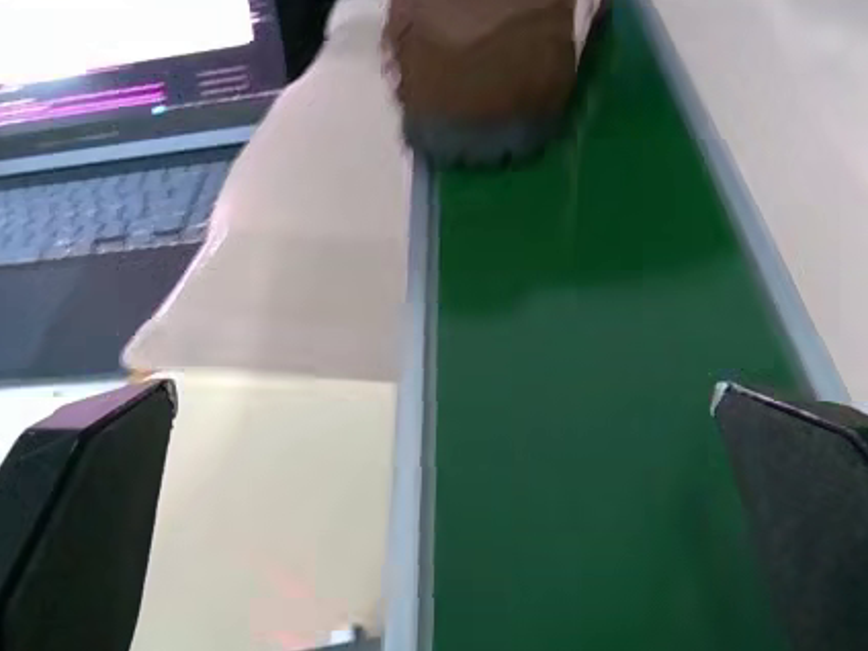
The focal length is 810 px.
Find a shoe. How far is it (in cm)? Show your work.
Location: (494, 21)
Edges: (387, 21), (598, 21)
Size in pixels = 598 - 387 = 211 px
Real size ≈ 6.3 cm
Distance = focal length × real size / size in pixels = 810 × 6.3 / 211 = 24.2 cm
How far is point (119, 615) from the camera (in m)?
0.082
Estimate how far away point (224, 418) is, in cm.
29.1
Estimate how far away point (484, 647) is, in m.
0.135
